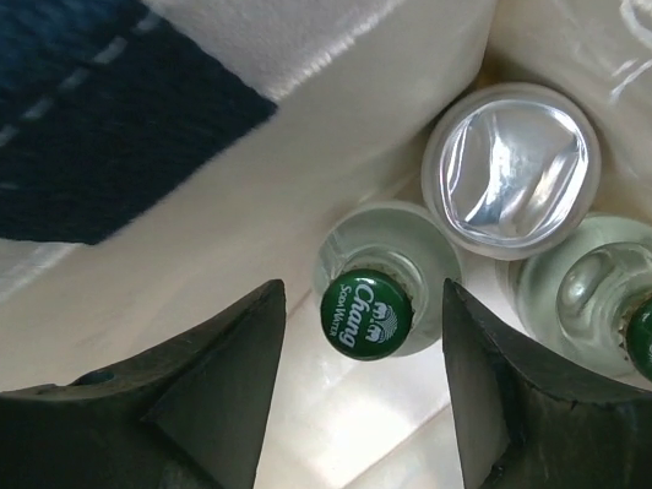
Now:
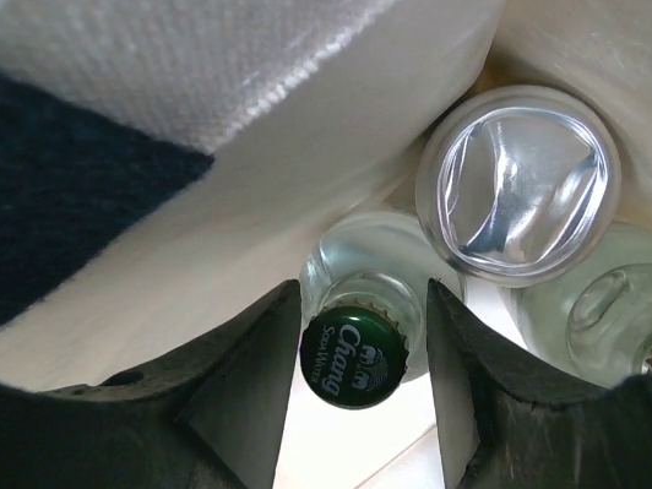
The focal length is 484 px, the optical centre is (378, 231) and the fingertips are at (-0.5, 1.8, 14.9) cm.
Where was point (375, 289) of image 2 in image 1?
[386, 259]
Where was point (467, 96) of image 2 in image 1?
[467, 91]
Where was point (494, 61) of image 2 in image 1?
[491, 63]
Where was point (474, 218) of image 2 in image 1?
[473, 196]
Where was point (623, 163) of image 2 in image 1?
[602, 150]
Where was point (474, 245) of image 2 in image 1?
[472, 220]
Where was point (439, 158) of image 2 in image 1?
[442, 144]
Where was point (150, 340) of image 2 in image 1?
[174, 317]
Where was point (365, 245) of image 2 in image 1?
[377, 226]
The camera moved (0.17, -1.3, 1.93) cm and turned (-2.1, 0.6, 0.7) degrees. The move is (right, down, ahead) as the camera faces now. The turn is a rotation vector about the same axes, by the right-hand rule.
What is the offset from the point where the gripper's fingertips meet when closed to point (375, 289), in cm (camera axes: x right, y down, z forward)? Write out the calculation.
Match in image 1: (386, 259)
Lens distortion: small
With the camera's turn undone = (386, 259) rotated by (2.1, -0.6, -0.7) degrees = (381, 241)
Shift in y = 241 − 289 = -48 px
Pixels from centre = 241 − 231 = 10 px
Depth = (focal length × move down − pixels from centre × move ahead) ÷ shift = (484 × (-1.3) − 10 × 1.93) ÷ (-48) = (-629.2 − 19.3) ÷ (-48) = -648.5 ÷ (-48) = 13.5 cm
Right of the camera = (x − centre x) × depth ÷ focal length = (375 − 378) × 13.5 ÷ 484 = -0.1 cm
Down from the camera = (y − centre y) × depth ÷ focal length = (289 − 231) × 13.5 ÷ 484 = 1.6 cm
Offset = (right, down, depth) − fingertips = (-0.1, 1.6, 13.5) − (-0.5, 1.8, 14.9) = (0.4, -0.2, -1.4) cm
Between the fingers? maybe
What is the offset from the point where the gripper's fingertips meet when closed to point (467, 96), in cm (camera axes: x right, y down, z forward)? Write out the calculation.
Match in image 1: (467, 91)
Lens distortion: small
With the camera's turn undone = (467, 91) rotated by (2.1, -0.6, -0.7) degrees = (461, 71)
Shift in y = 71 − 96 = -25 px
Pixels from centre = 71 − 231 = -160 px
Depth = (focal length × move down − pixels from centre × move ahead) ÷ shift = (484 × (-1.3) − (-160) × 1.93) ÷ (-25) = (-629.2 − (-308.8)) ÷ (-25) = -320.4 ÷ (-25) = 12.8 cm
Right of the camera = (x − centre x) × depth ÷ focal length = (467 − 378) × 12.8 ÷ 484 = 2.4 cm
Down from the camera = (y − centre y) × depth ÷ focal length = (96 − 231) × 12.8 ÷ 484 = -3.6 cm
Offset = (right, down, depth) − fingertips = (2.4, -3.6, 12.8) − (-0.5, 1.8, 14.9) = (2.9, -5.4, -2.1) cm
Between the fingers? no
